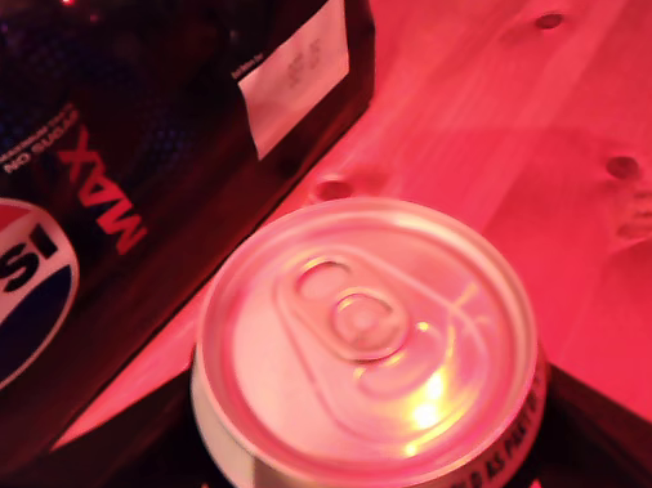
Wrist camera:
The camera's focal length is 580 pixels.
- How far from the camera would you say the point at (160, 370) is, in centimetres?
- Somewhere near 21.5 cm.
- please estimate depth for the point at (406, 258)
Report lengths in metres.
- 0.102 m or so.
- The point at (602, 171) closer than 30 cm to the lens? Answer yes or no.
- yes
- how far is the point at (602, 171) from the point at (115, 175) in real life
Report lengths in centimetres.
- It's about 20.6 cm.
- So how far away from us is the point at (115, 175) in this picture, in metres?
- About 0.169 m.
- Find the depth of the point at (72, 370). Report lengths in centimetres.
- Looks like 18.8 cm.
